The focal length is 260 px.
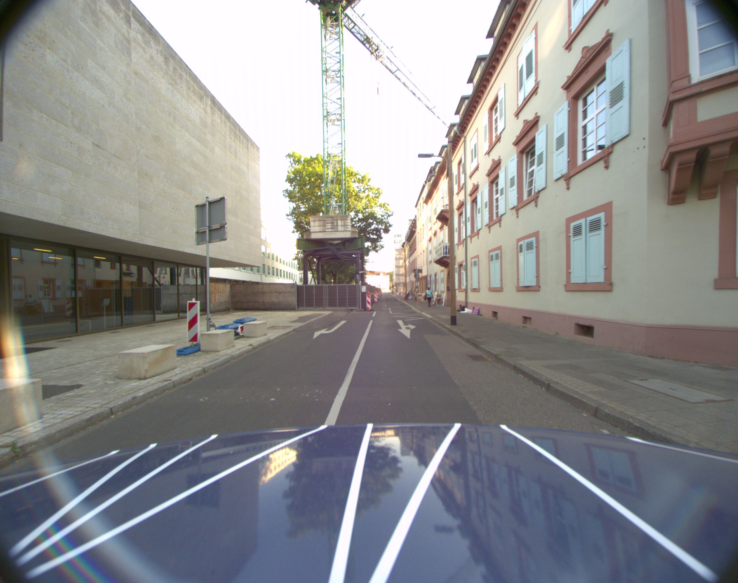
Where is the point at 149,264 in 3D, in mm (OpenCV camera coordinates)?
(-10942, -1494, 12846)

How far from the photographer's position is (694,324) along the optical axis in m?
4.56

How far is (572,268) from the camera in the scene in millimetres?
6943

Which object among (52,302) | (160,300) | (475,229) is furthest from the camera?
(52,302)

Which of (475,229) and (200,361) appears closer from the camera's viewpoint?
(200,361)

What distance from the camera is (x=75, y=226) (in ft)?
20.7

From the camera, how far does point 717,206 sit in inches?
171

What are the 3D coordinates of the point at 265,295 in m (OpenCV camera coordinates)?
(-7.92, 0.06, 19.60)

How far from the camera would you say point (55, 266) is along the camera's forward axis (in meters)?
23.1

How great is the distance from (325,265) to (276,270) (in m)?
18.9

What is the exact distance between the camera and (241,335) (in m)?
8.35

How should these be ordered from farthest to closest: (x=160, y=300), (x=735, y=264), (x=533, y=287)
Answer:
(x=160, y=300)
(x=533, y=287)
(x=735, y=264)

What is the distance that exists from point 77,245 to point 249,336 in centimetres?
546

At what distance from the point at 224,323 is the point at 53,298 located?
23.1 meters

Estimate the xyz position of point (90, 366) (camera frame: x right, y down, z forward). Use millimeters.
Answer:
(-6151, 1582, 5701)

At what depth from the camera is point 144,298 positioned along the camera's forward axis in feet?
61.7

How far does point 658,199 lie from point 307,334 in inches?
395

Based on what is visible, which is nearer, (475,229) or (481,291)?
(481,291)

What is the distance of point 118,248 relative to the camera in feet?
26.6

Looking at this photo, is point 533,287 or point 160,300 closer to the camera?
point 533,287

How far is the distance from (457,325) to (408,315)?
5.36 meters

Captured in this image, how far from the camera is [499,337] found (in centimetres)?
821

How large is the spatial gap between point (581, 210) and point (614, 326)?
2976 mm
